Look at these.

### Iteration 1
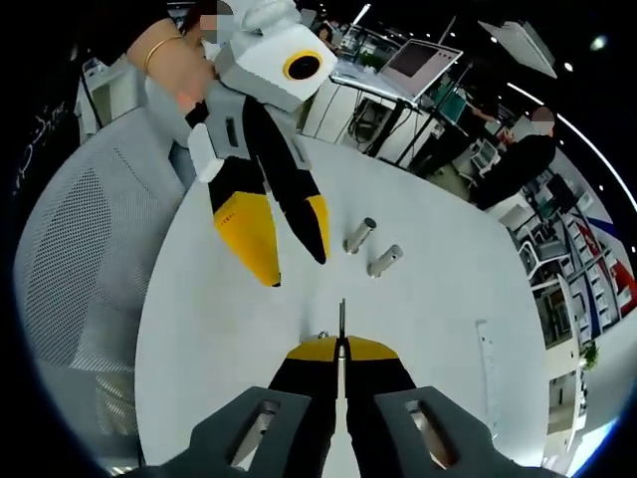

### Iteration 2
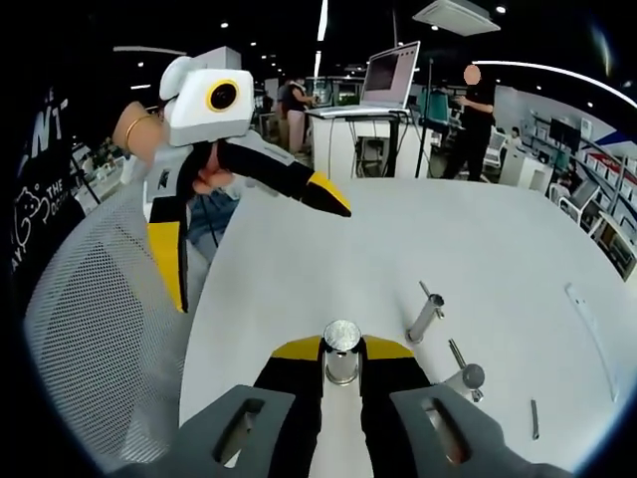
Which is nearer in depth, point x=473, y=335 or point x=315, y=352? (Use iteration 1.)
Point x=315, y=352
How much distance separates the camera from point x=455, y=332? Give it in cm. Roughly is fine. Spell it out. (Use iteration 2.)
Eighteen centimetres
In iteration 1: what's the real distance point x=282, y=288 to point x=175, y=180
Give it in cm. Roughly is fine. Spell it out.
Twenty-three centimetres
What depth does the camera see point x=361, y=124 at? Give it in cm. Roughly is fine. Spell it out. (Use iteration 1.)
Two hundred forty-six centimetres
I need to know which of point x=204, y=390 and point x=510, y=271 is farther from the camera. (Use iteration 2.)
Point x=510, y=271
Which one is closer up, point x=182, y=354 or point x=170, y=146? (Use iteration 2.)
Point x=170, y=146
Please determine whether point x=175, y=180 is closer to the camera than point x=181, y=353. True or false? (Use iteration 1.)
False
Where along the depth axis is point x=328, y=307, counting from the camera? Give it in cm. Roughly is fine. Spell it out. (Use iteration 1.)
Twenty-six centimetres
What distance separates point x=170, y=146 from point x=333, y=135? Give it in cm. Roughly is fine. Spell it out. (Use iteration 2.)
One hundred eighty-two centimetres
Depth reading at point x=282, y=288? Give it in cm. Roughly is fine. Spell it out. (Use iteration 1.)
Twenty-five centimetres
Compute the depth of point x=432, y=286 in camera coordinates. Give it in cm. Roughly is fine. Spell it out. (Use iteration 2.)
Twenty-three centimetres
